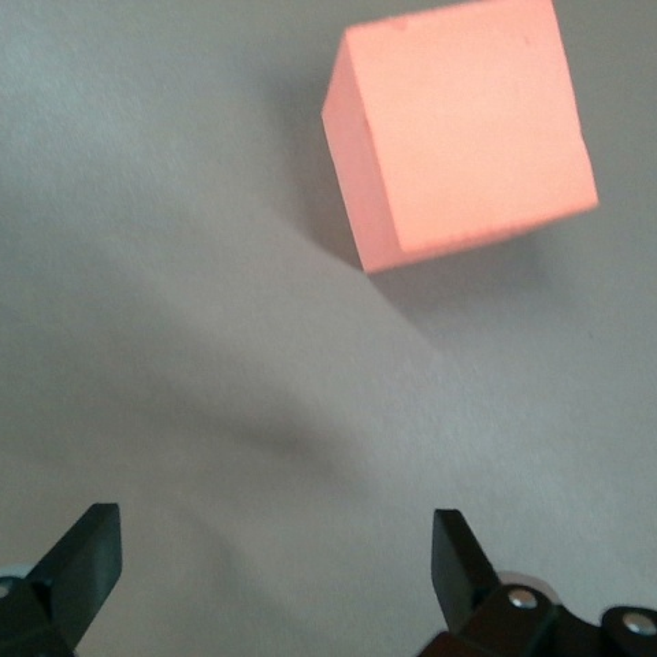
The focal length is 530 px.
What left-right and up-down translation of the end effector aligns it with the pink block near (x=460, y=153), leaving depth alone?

right: 5.1 cm, up: 11.2 cm

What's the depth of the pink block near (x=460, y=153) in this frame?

~14.3 cm

